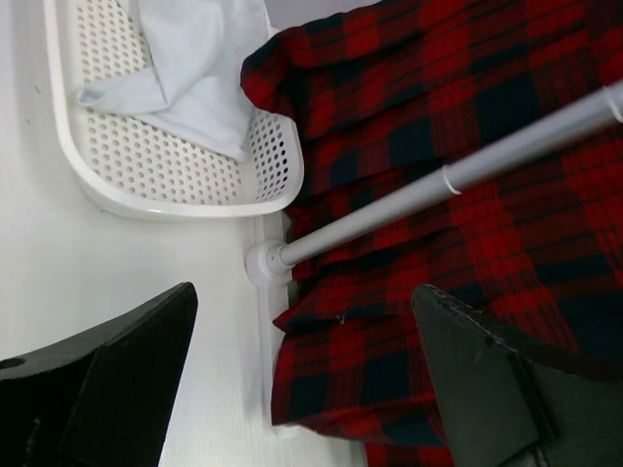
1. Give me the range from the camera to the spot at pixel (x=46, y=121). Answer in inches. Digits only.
14.6
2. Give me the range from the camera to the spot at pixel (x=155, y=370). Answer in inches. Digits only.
4.2
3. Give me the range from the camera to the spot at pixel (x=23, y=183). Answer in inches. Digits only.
13.5
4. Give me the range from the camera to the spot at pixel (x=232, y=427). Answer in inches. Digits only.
14.9
